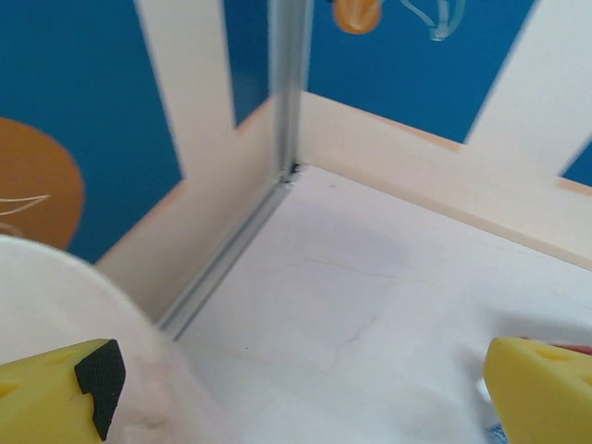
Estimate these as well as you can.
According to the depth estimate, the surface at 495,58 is 0.41 metres from the camera.
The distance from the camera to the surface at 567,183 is 0.47 metres.
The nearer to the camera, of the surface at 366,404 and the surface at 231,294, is the surface at 366,404.
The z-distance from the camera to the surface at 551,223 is 0.52 metres.
